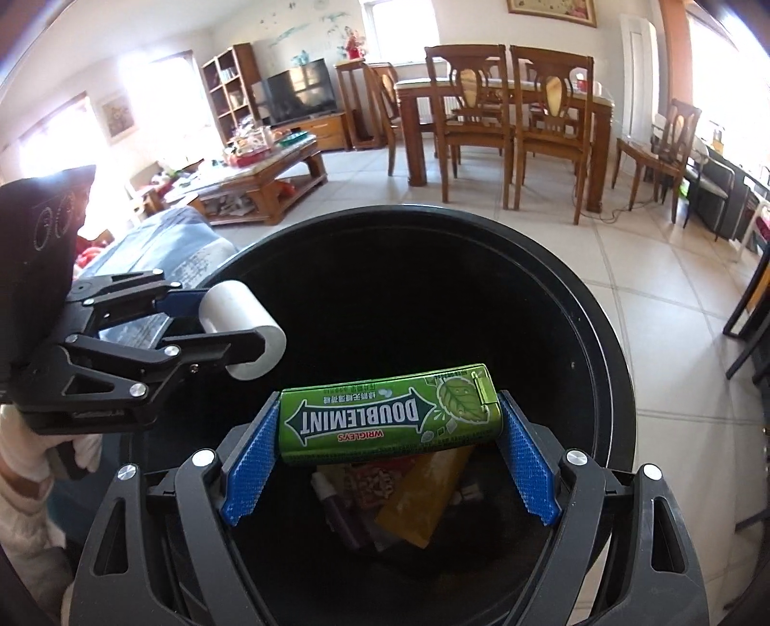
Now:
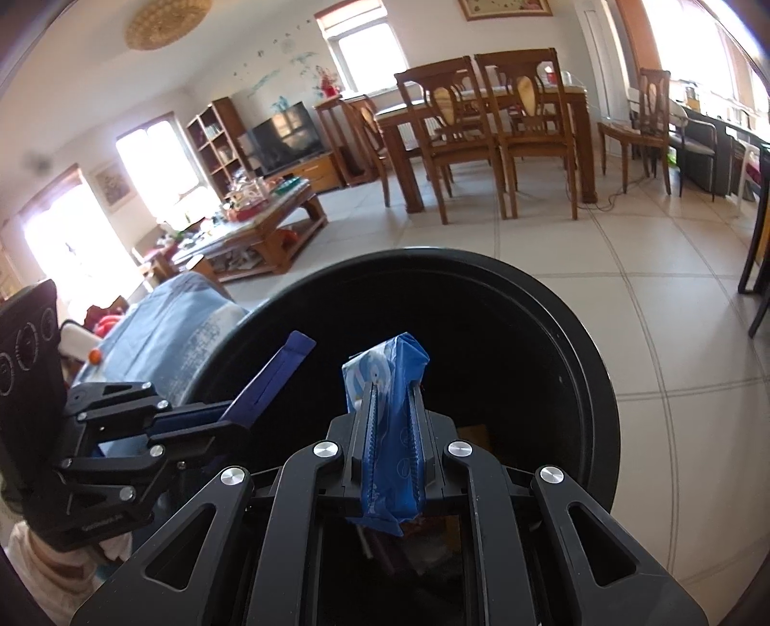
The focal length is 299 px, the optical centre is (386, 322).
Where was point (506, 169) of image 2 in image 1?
[516, 162]
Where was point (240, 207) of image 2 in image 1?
[242, 153]
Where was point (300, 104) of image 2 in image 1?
[321, 61]
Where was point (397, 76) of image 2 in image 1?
[427, 50]
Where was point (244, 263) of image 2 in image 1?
[236, 209]
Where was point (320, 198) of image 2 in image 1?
[324, 156]
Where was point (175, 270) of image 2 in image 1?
[166, 207]
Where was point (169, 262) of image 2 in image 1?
[161, 200]
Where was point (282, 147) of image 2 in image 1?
[294, 101]
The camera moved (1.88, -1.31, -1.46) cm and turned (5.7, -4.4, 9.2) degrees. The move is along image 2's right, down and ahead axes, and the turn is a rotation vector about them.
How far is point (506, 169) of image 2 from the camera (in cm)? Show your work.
Match in image 1: (516, 162)
Lens distortion: too large to triangulate
Estimated depth ≈ 151.0 cm
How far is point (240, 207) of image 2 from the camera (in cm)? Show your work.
Match in image 1: (242, 153)
Lens distortion: too large to triangulate
Estimated depth ≈ 207.7 cm
